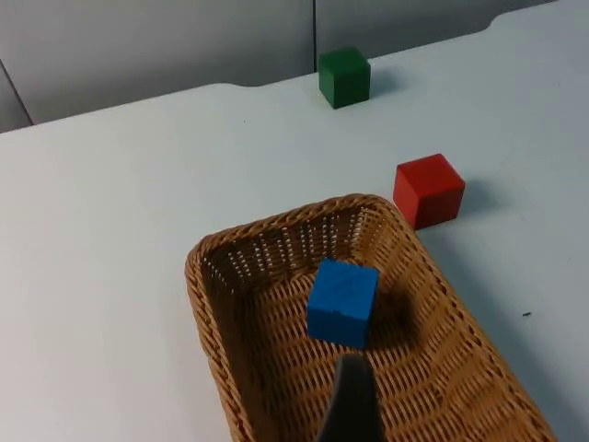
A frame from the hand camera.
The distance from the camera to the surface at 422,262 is 18.5 inches.
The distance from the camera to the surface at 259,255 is 20.4 inches.
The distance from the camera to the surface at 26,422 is 18.4 inches.
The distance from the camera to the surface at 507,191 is 23.9 inches.
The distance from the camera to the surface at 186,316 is 20.7 inches.
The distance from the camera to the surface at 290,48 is 31.8 inches.
